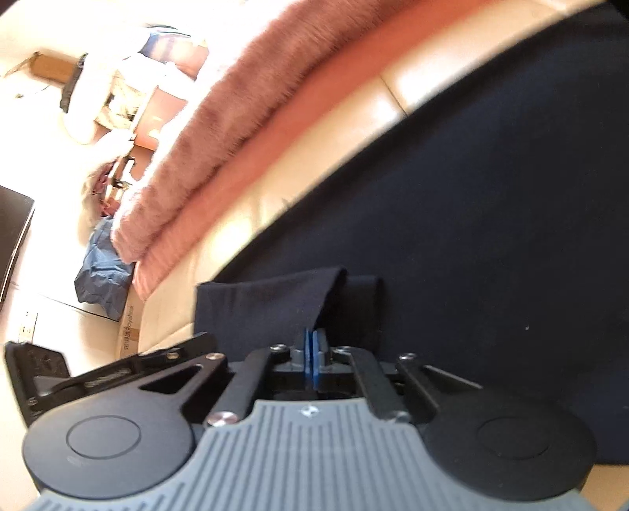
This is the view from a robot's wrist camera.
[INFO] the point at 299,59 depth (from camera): 29 cm
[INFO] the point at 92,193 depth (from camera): 123 cm
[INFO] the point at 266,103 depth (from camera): 34 cm
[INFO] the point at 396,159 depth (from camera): 18 cm
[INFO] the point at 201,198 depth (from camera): 47 cm
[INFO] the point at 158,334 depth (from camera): 53 cm
